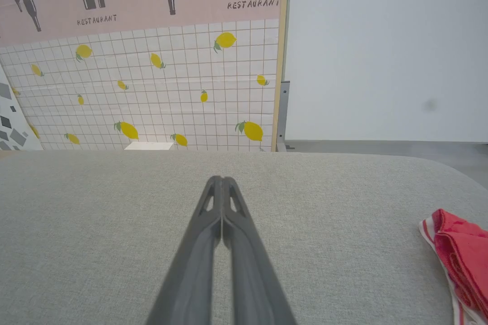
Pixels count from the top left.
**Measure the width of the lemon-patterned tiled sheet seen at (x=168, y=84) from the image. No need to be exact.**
around 48 cm

